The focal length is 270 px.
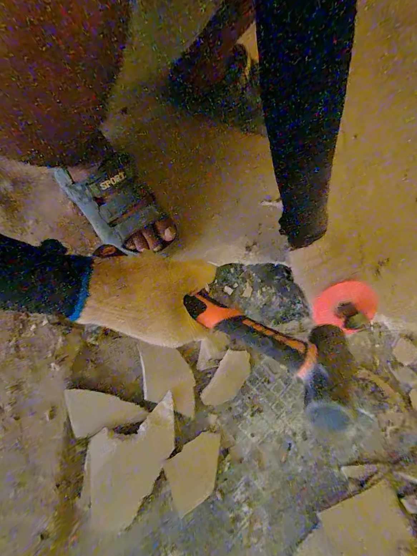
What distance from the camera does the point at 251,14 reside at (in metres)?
0.276

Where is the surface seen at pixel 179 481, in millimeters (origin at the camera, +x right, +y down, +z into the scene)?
(-40, 281, 368)

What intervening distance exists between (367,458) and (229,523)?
0.702ft

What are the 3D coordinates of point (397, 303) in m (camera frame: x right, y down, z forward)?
(0.294, 0.040, 0.414)

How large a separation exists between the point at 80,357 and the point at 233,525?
0.317m

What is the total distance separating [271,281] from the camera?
1.472 ft

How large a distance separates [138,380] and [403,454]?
0.391 meters

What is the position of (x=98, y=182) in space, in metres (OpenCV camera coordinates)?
(-0.157, -0.137, 0.382)

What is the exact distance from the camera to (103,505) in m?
0.339

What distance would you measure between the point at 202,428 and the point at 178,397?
0.056m

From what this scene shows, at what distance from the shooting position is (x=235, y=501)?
1.224 ft

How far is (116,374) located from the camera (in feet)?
1.321

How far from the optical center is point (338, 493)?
14.60 inches

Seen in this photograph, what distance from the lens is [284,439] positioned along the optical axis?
1.290 ft

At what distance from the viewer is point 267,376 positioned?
0.412 meters

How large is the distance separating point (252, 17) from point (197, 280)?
0.325 m

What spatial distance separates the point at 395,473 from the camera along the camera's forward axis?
1.205 feet

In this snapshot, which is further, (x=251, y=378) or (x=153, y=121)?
(x=251, y=378)

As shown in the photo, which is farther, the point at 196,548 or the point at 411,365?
the point at 411,365

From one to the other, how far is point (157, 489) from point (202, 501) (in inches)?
2.56
